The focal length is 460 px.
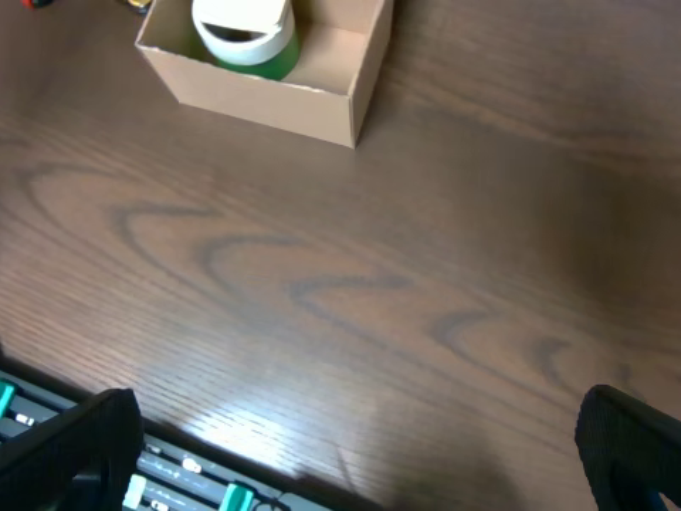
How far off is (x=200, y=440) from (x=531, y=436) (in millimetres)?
297

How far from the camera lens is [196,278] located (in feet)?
1.47

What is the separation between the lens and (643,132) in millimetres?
451

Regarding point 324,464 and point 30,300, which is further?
point 30,300

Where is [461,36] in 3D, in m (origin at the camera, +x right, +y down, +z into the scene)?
(0.130, -0.234, 0.483)

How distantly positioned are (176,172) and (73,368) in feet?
0.69

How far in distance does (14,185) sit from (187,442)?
0.32m

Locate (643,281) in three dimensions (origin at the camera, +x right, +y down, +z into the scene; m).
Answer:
(0.287, 0.025, 0.423)

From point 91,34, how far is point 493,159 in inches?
17.77

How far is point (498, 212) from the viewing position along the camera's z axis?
44.4 centimetres

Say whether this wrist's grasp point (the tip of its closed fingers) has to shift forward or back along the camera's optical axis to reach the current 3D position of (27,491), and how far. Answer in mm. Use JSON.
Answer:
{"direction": "back", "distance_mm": 28}

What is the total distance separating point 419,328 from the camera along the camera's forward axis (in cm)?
42.7

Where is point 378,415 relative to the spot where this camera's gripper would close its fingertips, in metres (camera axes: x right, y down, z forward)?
(0.031, 0.110, 0.320)

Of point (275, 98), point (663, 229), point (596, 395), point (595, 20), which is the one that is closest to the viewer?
point (596, 395)

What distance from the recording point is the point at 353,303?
435 mm

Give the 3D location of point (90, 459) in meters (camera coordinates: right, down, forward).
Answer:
(-0.043, 0.035, 0.081)

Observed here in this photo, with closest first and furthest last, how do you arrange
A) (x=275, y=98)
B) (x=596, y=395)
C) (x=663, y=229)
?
1. (x=596, y=395)
2. (x=275, y=98)
3. (x=663, y=229)

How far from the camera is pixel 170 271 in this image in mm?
451

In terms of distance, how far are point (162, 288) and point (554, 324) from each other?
372mm

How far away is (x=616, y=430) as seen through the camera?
8.0 cm

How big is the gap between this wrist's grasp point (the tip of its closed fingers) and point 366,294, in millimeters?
342

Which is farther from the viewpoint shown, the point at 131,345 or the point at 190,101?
the point at 190,101

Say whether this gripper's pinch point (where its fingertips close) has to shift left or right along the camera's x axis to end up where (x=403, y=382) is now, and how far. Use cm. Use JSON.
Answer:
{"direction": "right", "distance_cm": 5.5}

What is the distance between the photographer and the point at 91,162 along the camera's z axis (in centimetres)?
47.7

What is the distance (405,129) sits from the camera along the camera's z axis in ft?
1.53

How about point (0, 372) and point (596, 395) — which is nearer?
point (596, 395)

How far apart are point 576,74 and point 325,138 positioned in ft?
0.89
